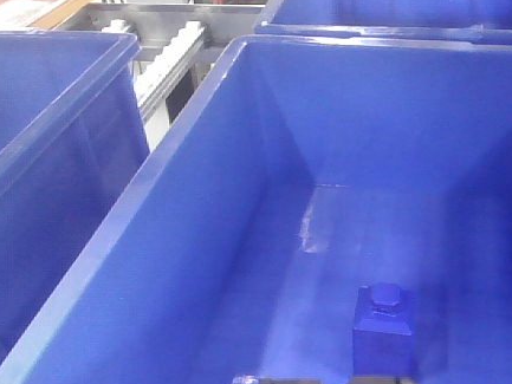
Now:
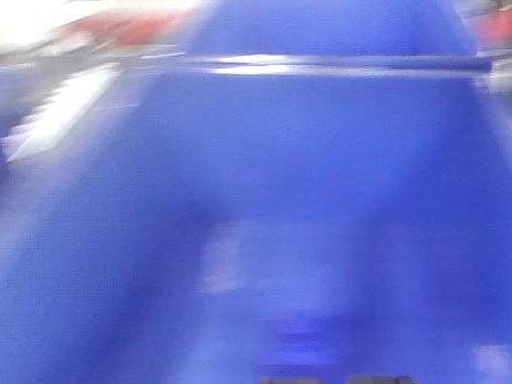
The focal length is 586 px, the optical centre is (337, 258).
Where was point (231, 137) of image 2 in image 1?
[329, 106]
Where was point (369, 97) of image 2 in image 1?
[466, 71]
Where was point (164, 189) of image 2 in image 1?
[265, 152]
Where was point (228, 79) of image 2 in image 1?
[330, 51]
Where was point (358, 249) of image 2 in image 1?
[444, 219]
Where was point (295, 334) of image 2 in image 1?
[380, 306]
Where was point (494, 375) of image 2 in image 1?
out of view
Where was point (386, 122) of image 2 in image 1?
[481, 96]
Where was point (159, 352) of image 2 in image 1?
[257, 306]
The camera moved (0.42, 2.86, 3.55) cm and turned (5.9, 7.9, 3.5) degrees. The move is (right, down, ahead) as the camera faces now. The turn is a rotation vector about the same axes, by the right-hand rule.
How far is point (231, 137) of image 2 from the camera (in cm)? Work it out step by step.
Match in image 1: (329, 106)
Lens distortion: small
Corrected for the turn = (329, 106) rotated by (-5.9, -7.9, -3.5) degrees = (241, 171)
Shift in y = 171 - 137 = 34 px
Pixels from centre = 171 - 258 = -87 px
Depth = (focal length * move down - pixels from centre * move ahead) / shift = (586 * 2.86 - (-87) * 3.55) / 34 = (1675.96 - (-308.85)) / 34 = 1984.81 / 34 = 58.4 cm
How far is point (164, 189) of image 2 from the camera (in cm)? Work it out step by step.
Match in image 1: (265, 152)
Lens distortion: small
Corrected for the turn = (265, 152) rotated by (-5.9, -7.9, -3.5) degrees = (178, 219)
Shift in y = 219 - 189 = 30 px
Pixels from centre = 219 - 258 = -39 px
Depth = (focal length * move down - pixels from centre * move ahead) / shift = (586 * 2.86 - (-39) * 3.55) / 30 = (1675.96 - (-138.45)) / 30 = 1814.41 / 30 = 60.5 cm
